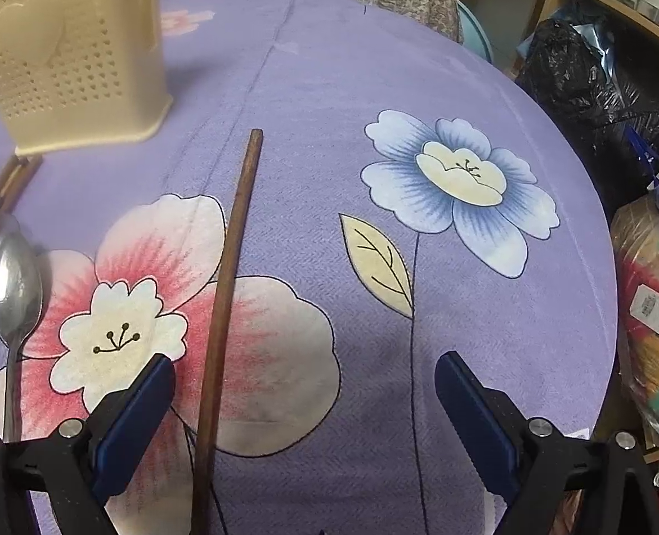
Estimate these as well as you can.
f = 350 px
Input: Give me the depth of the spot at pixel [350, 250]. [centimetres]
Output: 16.1 cm
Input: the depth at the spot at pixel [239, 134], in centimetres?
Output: 20.3 cm
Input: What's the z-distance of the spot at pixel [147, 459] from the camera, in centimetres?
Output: 9.7 cm
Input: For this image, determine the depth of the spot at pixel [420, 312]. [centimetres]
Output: 14.7 cm
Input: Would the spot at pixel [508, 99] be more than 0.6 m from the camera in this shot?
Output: no
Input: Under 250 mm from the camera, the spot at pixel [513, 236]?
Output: yes
